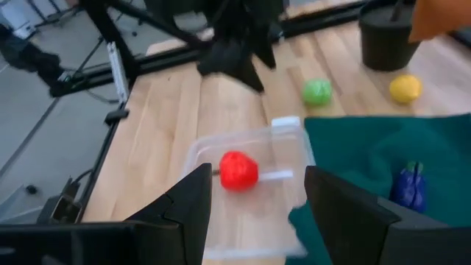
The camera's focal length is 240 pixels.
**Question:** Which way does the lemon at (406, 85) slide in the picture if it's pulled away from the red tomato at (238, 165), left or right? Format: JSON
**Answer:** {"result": "right"}

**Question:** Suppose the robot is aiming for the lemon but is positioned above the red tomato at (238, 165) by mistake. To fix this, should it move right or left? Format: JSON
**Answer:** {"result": "right"}

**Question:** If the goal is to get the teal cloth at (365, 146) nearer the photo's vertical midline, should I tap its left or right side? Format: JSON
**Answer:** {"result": "right"}

